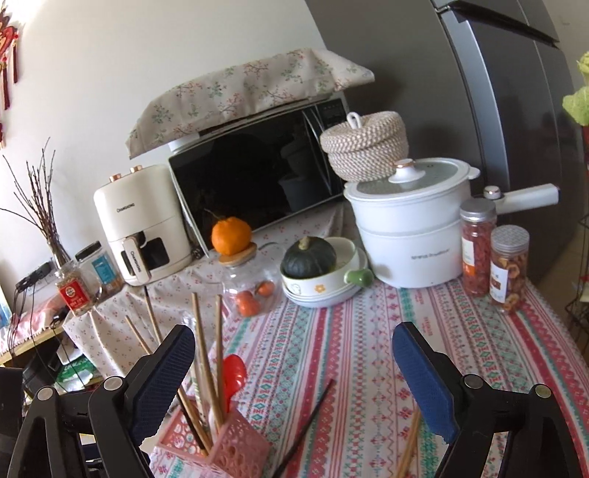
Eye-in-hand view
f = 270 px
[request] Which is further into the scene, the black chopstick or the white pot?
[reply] The white pot
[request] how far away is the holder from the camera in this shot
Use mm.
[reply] 200 millimeters
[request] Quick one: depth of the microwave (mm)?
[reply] 625 millimeters
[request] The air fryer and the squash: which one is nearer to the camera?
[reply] The squash
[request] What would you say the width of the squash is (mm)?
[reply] 100 millimeters
